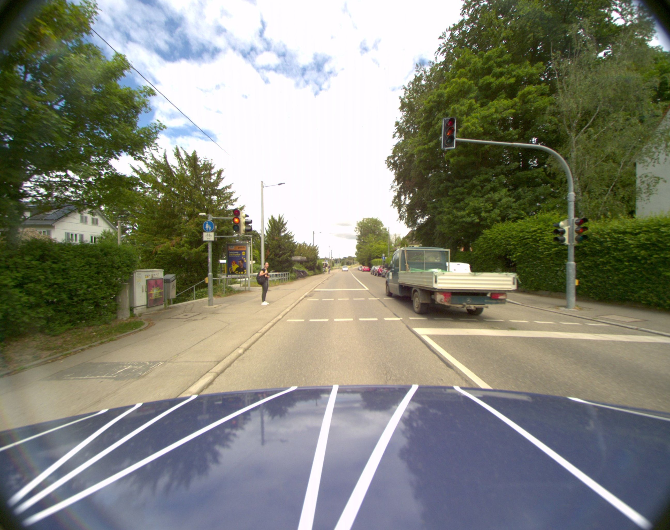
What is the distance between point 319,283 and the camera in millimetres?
21692

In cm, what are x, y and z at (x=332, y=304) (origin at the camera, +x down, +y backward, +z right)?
(156, -990, -17)

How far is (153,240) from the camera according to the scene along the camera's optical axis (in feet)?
35.9

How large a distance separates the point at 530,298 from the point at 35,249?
1045cm

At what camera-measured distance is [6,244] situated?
4.49 m

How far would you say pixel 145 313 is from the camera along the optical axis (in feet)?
24.1

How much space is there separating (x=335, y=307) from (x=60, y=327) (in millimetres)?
7295

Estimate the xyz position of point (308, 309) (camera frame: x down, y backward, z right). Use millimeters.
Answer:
(1636, -9180, -1081)

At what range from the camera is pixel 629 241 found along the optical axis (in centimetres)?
768

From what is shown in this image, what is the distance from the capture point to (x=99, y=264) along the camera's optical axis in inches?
229

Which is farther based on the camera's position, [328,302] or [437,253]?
[328,302]

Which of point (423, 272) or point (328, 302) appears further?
point (328, 302)

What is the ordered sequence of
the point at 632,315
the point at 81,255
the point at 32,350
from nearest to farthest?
1. the point at 32,350
2. the point at 81,255
3. the point at 632,315

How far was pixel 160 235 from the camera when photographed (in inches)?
519

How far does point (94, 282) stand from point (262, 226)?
15713 millimetres

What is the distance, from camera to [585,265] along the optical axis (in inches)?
359

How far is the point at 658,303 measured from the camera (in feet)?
23.3

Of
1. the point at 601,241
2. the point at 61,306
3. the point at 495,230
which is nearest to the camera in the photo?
the point at 61,306

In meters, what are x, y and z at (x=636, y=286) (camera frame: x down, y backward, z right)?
(0.60, -7.60, 9.68)

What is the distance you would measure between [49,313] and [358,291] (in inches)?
480

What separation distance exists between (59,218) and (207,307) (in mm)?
5022

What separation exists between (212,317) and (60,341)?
334cm

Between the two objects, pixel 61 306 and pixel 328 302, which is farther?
pixel 328 302
